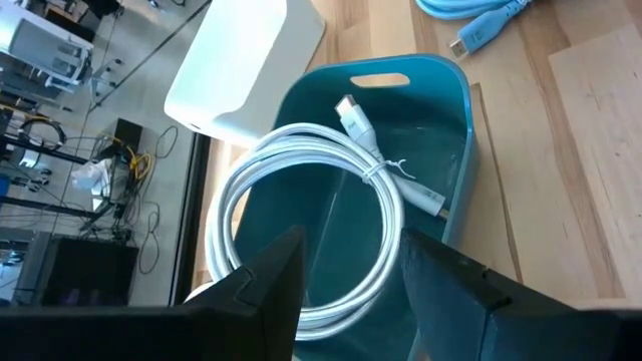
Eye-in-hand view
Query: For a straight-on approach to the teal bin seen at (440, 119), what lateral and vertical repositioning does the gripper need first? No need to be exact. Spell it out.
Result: seventy-six millimetres right / eighteen millimetres up
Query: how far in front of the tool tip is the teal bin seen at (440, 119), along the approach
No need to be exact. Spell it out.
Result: one hundred forty-five millimetres
